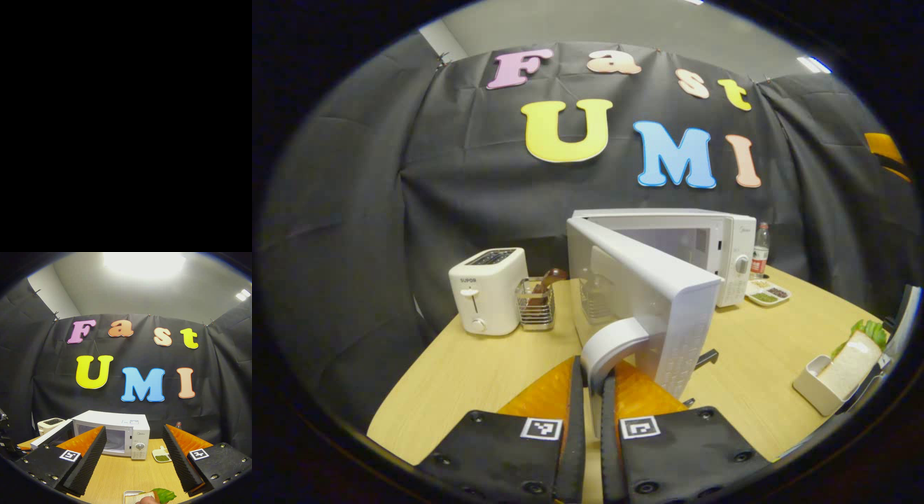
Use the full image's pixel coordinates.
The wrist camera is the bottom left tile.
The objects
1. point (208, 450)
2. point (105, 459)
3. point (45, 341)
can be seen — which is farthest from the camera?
point (45, 341)

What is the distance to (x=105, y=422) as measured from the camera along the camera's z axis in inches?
20.10

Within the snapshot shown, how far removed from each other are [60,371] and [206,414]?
1.368 m

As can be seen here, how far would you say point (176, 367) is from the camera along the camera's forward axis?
0.886m

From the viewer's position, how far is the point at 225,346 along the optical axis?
2.308ft

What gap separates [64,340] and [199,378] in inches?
53.40

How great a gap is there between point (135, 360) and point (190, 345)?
581 mm

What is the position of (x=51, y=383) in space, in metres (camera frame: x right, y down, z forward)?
(-0.689, 0.055, 0.874)

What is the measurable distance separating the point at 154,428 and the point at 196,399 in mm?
452

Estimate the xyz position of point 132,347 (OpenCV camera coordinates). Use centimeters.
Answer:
(5.4, -30.2, 94.1)

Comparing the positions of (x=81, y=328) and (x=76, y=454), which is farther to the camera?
(x=81, y=328)

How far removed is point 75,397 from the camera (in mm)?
847

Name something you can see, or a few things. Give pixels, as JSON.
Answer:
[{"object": "food", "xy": [161, 495]}]

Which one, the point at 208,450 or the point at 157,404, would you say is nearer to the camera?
the point at 208,450

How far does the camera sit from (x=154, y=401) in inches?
32.61

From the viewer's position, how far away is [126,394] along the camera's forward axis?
0.848 m

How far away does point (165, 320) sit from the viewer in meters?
1.021

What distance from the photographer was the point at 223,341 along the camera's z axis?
2.364 feet
